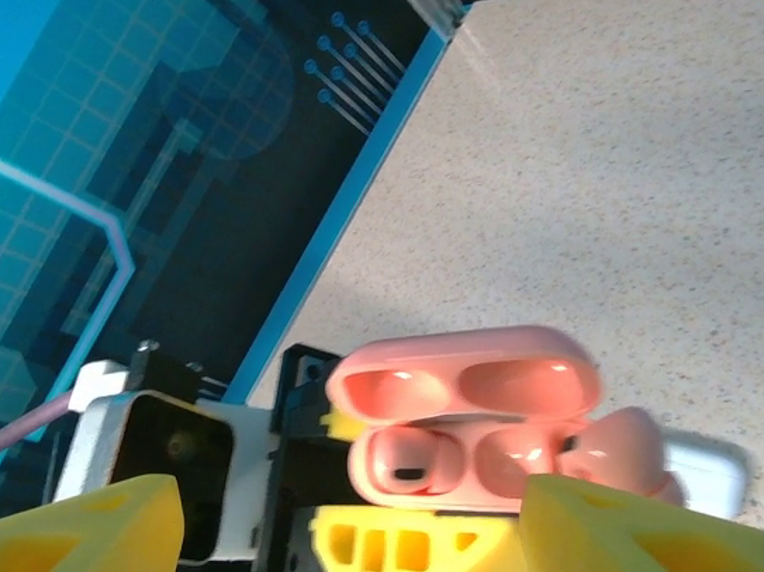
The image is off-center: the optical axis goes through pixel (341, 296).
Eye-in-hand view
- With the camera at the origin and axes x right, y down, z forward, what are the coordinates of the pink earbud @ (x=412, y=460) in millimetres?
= 16, 37, 123
